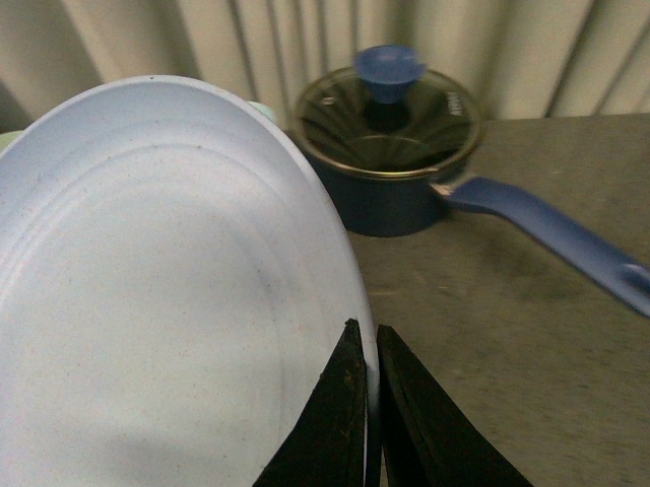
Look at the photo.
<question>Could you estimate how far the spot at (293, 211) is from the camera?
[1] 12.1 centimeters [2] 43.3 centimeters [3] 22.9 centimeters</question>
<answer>1</answer>
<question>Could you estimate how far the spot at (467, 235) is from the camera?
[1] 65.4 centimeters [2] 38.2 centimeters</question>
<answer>2</answer>
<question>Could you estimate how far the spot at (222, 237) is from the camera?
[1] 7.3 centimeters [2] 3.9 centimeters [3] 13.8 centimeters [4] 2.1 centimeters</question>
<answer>3</answer>
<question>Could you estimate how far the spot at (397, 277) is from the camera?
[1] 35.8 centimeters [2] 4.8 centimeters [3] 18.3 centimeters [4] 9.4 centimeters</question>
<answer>1</answer>
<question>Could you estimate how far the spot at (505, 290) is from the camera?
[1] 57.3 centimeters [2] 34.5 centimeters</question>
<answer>2</answer>
